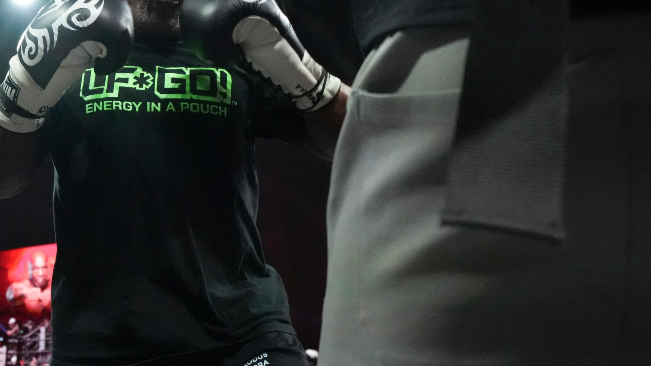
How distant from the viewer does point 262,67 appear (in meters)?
1.51

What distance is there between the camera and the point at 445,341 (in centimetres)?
47

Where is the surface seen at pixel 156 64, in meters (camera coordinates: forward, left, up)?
(1.64, 0.39, 0.27)

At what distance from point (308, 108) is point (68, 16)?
54 centimetres

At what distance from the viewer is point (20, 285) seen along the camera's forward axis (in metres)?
5.45

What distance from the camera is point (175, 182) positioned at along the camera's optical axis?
59.8 inches

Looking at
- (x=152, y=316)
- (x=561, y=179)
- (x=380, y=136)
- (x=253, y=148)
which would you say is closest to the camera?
(x=561, y=179)

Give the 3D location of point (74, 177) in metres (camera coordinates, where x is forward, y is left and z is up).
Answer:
(1.53, 0.54, 0.01)

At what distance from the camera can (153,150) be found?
1.54 meters

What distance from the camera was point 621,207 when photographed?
1.46 ft

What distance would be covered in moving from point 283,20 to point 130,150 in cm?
43

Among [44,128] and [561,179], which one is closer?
[561,179]

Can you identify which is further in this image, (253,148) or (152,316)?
(253,148)

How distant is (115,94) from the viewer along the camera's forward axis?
1.57 m

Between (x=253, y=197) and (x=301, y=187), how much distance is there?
4.08 m

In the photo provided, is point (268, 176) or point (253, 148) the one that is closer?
point (253, 148)

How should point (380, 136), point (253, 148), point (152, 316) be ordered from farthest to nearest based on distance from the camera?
point (253, 148) → point (152, 316) → point (380, 136)

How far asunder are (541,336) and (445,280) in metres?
0.07

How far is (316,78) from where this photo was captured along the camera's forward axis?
1615mm

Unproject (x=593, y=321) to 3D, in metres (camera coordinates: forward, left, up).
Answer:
(0.45, -0.16, -0.08)

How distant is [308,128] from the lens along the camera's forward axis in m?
1.71

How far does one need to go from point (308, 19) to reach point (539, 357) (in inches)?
16.3

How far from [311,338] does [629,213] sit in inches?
208
